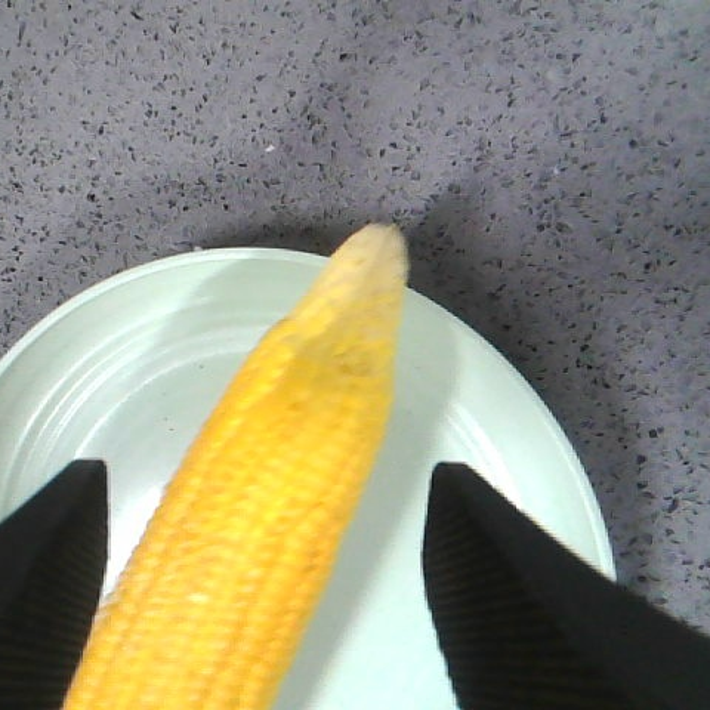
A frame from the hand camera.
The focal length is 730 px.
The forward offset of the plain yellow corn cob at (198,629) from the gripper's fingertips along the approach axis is 1.9 cm.
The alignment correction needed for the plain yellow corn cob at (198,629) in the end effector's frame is 1.5 cm left and 4.1 cm down.
